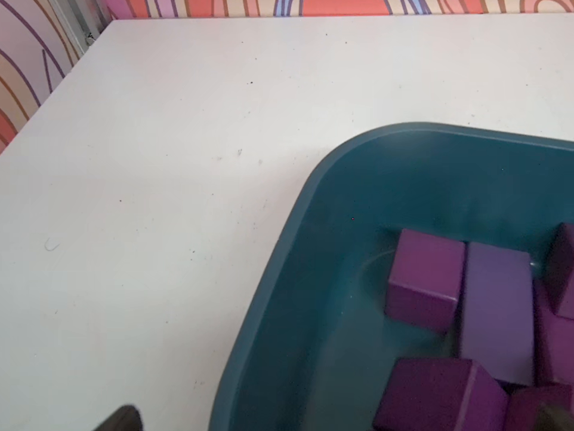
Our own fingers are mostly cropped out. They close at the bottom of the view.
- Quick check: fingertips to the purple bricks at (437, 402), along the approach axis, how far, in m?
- Around 0.036 metres to go.
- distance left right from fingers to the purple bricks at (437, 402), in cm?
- 3.6 centimetres to the right, more or less.
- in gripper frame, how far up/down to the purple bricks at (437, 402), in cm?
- It's 3.7 centimetres down.
